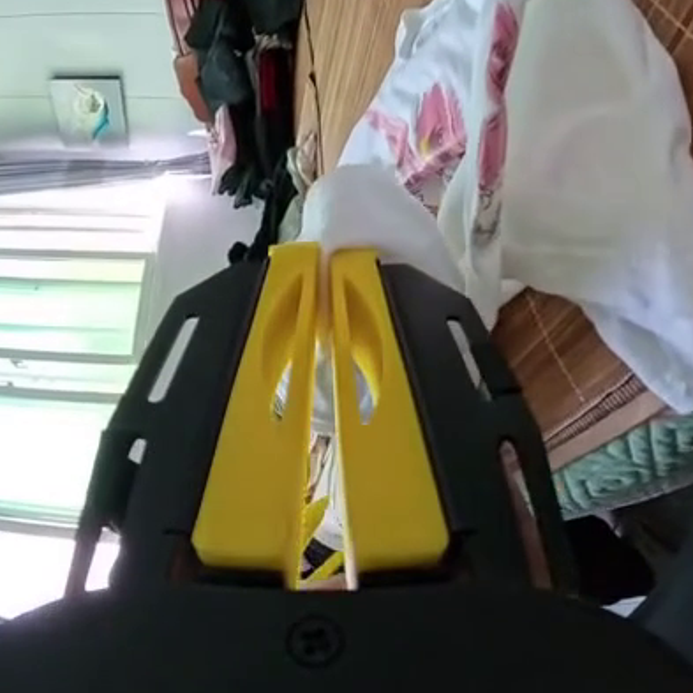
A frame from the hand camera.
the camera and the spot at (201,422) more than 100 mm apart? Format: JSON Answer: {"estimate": false}
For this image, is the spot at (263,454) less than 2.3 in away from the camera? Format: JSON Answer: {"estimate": false}
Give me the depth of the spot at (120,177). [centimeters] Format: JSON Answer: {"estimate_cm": 273.8}
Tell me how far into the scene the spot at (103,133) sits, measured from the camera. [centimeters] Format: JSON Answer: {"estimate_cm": 260.6}
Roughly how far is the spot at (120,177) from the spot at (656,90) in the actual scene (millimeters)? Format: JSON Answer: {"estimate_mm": 3161}
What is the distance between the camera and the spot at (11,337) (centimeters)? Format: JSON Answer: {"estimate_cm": 239.7}
